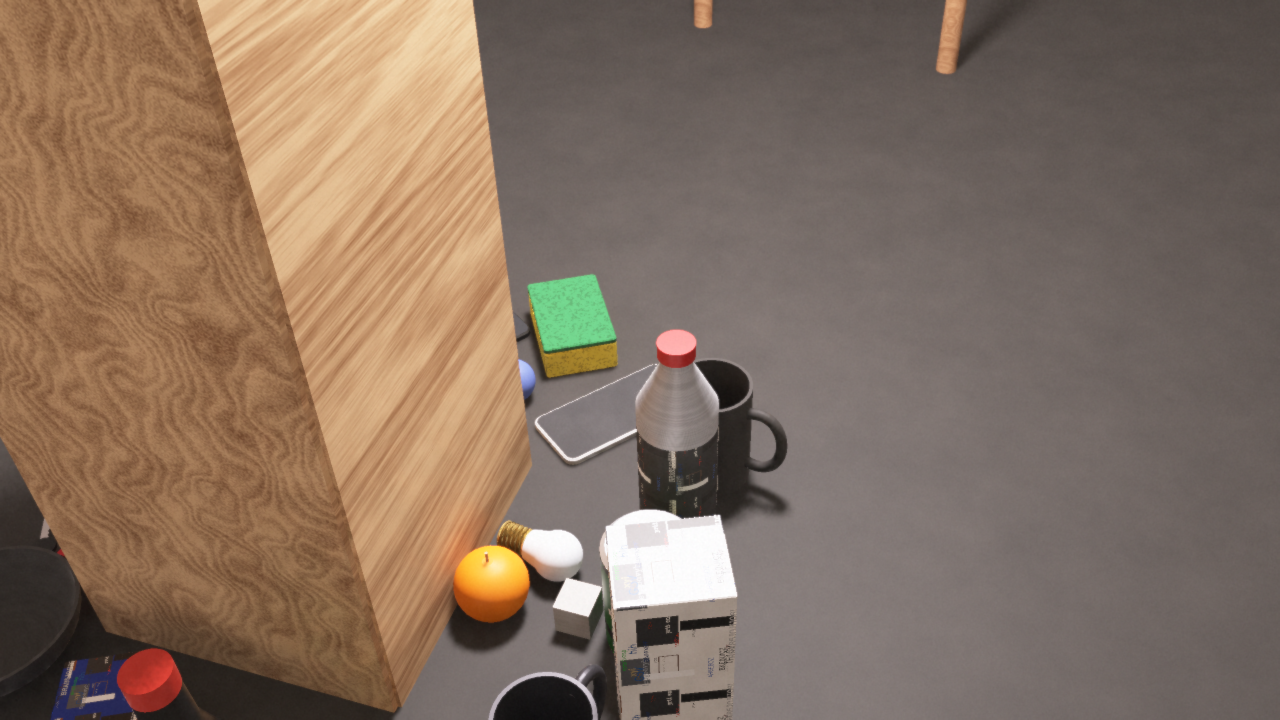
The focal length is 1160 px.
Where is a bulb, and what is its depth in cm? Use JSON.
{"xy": [543, 550], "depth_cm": 94.9}
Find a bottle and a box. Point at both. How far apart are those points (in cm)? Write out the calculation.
Bottle: pixel (677, 433), depth ~ 89.7 cm
Box: pixel (672, 619), depth ~ 70.4 cm
Gap across the image ~ 10.1 cm
Depth gap = 89.7 - 70.4 = 19.3 cm
Straight-line distance = sqrt(gap across the image**2 + depth gap**2) = sqrt(10.1**2 + 19.3**2) = 21.8 cm
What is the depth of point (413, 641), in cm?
88.3
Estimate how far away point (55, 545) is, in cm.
101.4
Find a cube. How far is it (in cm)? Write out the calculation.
Location: (578, 608)
Opposite edges: (571, 634), (585, 583)
Apparent span = sqrt((585 - 571)**2 + (634 - 583)**2) = 53 px
Real span ~ 4.2 cm
Distance = focal length * real span / apparent span = 1160 * 4.2 / 53 = 91.9 cm
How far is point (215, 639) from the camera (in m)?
0.90
